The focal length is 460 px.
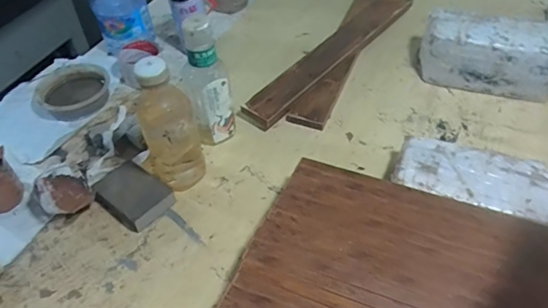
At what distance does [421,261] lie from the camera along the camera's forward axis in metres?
0.517

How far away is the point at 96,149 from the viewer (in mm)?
750

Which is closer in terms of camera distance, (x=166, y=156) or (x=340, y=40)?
(x=166, y=156)

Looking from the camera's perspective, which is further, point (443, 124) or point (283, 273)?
point (443, 124)

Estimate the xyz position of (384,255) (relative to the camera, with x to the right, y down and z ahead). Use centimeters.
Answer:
(12.6, 11.6, 52.3)

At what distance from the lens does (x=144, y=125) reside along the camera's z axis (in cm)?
57.5

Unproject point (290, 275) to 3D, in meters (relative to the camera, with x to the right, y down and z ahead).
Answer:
(0.018, 0.136, 0.510)

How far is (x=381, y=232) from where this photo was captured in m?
0.544

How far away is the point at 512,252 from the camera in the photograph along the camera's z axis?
50.9 cm

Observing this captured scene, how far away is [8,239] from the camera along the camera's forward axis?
63.7cm

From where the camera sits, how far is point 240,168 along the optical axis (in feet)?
2.326

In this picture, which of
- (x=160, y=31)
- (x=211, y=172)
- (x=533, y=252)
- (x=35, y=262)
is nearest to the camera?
(x=533, y=252)

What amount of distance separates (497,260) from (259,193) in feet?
1.038

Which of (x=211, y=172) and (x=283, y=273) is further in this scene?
(x=211, y=172)

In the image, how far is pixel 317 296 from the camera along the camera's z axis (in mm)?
493

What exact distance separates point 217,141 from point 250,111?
2.84 inches

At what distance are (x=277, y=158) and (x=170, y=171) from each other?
0.169m

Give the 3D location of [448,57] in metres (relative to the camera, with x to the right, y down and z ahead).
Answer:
(0.291, -0.162, 0.765)

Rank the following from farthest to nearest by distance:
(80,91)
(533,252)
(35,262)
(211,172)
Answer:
(80,91) > (211,172) > (35,262) > (533,252)

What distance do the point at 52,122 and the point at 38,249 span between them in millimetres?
258

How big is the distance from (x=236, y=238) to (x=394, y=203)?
8.32 inches

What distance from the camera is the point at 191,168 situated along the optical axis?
2.117 feet

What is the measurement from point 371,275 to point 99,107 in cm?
54.9
